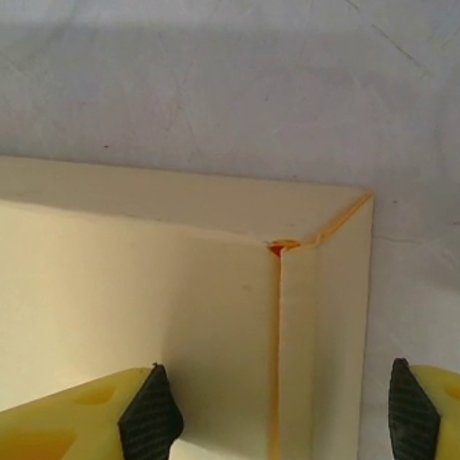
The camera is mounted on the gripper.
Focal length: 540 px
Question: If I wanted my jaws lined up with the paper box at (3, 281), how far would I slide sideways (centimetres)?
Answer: It comes to 5.3 cm to the left.

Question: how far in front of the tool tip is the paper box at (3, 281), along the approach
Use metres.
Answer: About 0.018 m along the axis.

